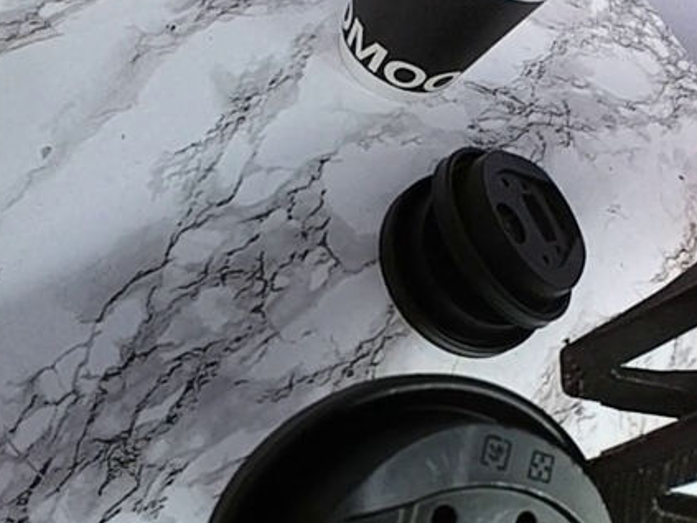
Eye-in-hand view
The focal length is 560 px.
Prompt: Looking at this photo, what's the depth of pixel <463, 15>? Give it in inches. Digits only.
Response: 8.2

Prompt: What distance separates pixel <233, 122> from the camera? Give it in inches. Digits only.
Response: 9.5

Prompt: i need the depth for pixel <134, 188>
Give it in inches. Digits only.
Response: 8.5

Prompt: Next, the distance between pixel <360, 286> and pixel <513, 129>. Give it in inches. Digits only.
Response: 5.5

